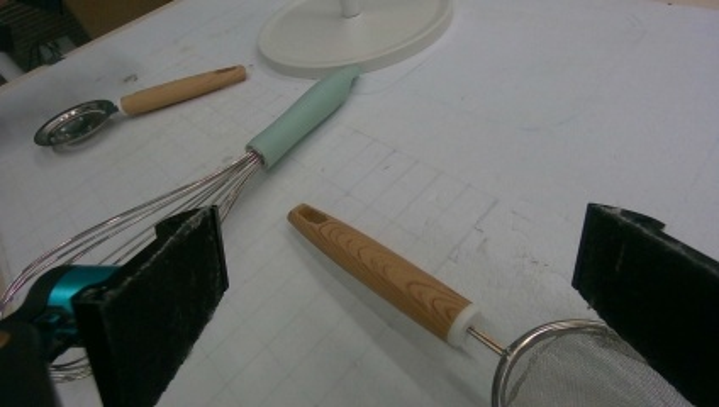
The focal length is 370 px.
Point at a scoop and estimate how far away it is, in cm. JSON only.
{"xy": [80, 121], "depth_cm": 35.8}
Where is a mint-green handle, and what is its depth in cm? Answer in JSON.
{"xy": [321, 100], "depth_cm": 27.9}
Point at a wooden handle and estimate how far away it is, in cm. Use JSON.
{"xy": [173, 92], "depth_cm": 34.8}
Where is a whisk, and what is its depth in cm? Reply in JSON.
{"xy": [216, 190], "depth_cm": 25.8}
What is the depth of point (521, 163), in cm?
22.5
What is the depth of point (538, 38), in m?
0.310
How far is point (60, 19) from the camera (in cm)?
195.8
